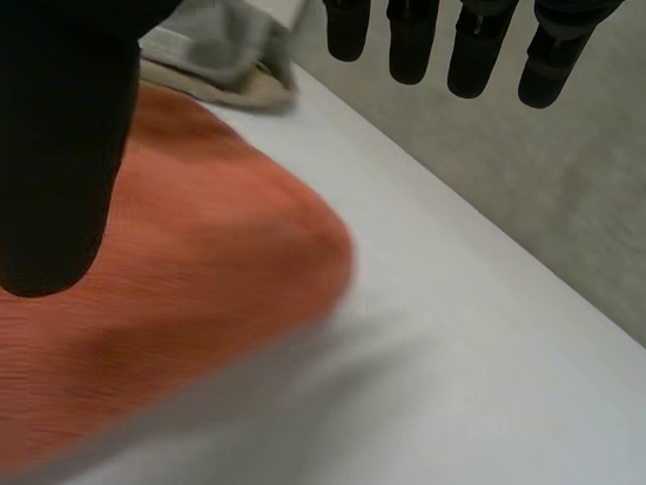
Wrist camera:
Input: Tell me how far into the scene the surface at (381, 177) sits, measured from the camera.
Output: 55.3 centimetres
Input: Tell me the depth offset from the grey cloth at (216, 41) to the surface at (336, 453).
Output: -26.5 centimetres
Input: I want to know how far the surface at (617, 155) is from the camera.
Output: 57.2 centimetres
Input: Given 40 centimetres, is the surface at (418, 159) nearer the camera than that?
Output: no
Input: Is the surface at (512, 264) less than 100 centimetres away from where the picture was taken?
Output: yes
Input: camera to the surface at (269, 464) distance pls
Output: 18.0 centimetres
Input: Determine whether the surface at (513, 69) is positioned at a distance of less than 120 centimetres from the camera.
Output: yes
